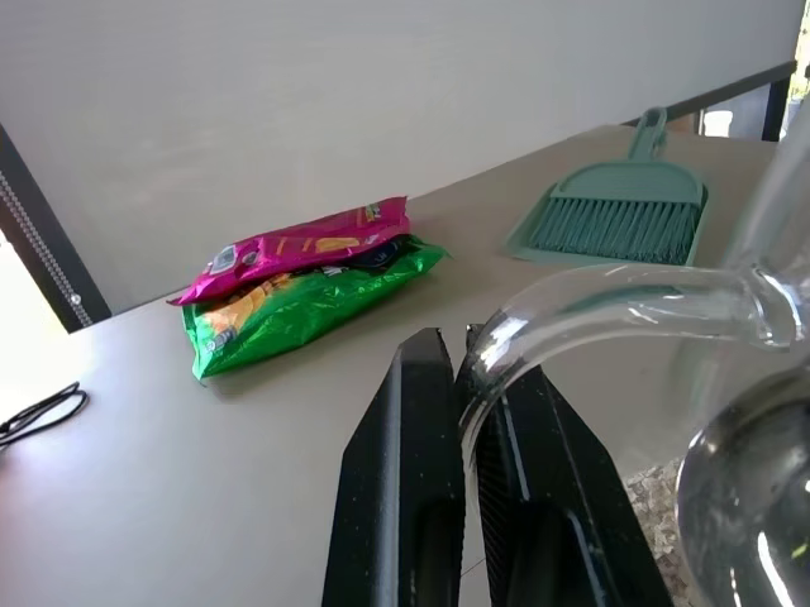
Input: please estimate depth for the green snack bag
Answer in inches. Use a full sentence.
Output: In this image, the depth of the green snack bag is roughly 13.6 in.
Input: Before I go further, how long is the green snack bag, in inches? Use a full sentence.
Output: The estimated length of the green snack bag is 7.7 in.
